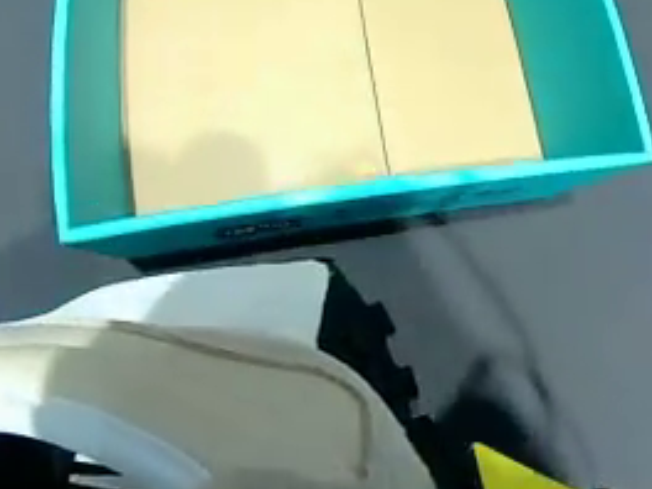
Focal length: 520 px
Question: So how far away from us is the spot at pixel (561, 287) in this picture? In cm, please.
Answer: About 42.9 centimeters.

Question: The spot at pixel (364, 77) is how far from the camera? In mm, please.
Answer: 418 millimeters.

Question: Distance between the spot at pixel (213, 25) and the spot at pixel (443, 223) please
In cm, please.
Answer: They're about 25.5 centimeters apart.

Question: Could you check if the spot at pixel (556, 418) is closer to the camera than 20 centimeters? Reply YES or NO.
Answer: NO

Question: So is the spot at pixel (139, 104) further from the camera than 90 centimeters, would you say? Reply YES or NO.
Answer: NO

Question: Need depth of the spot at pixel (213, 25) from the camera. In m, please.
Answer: Somewhere near 0.407 meters.

